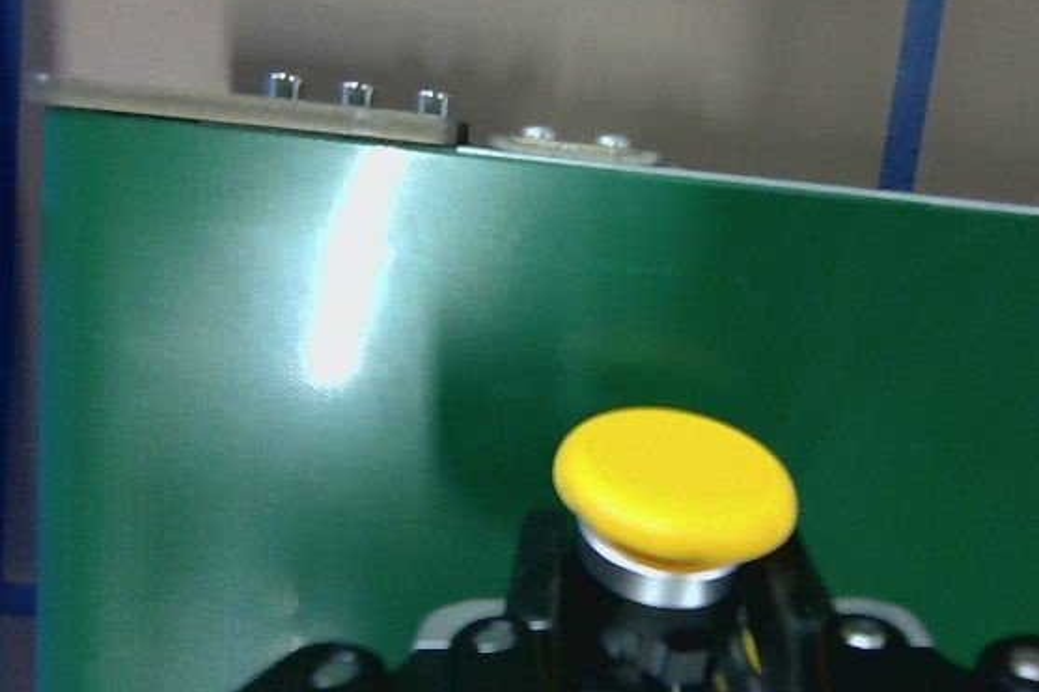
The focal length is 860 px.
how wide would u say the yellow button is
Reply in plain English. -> About 1.5 inches, judging by the image.
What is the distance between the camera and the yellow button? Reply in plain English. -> Maybe 5.3 inches.
